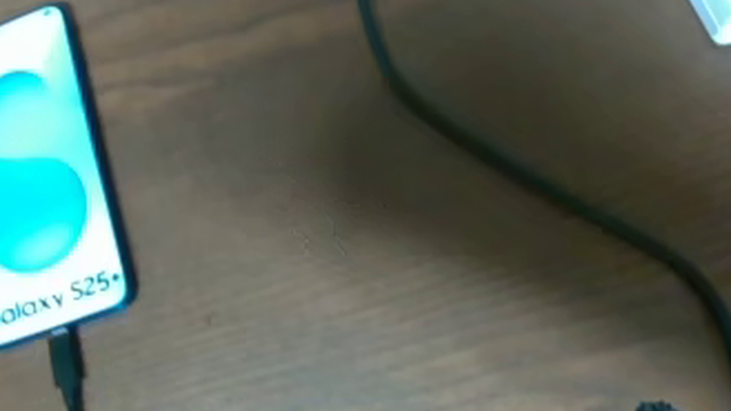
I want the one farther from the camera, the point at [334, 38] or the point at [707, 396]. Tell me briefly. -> The more distant is the point at [334, 38].
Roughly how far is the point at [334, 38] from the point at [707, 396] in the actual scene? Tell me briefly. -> Around 8.1 inches, point to point.
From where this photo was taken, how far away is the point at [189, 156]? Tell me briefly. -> The camera is 12.5 inches from the point at [189, 156].
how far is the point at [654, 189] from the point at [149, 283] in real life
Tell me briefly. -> ~8.2 inches
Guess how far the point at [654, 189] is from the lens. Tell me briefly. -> That's 12.0 inches.
